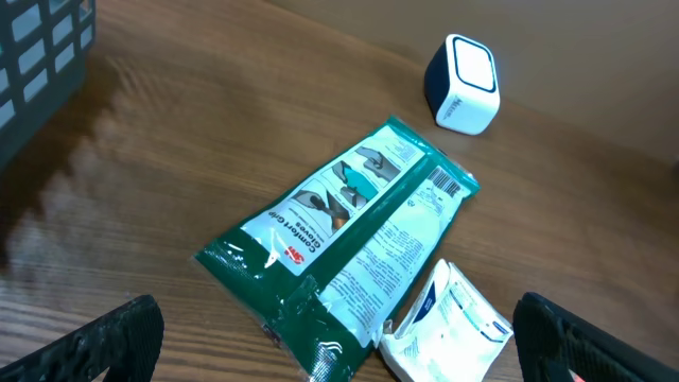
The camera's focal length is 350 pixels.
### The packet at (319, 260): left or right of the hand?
Should be left.

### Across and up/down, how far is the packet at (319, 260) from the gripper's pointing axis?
You'd move 1.5 centimeters to the left and 9.4 centimeters down.

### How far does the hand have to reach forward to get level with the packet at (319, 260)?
The packet at (319, 260) is 14.7 centimeters ahead.

